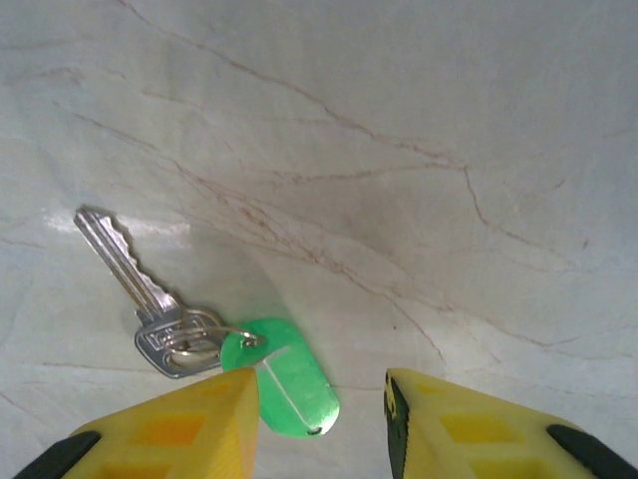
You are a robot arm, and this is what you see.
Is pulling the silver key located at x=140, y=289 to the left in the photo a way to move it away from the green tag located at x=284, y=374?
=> yes
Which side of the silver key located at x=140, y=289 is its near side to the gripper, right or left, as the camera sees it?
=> right
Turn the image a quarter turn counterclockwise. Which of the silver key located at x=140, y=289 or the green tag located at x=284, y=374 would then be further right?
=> the green tag
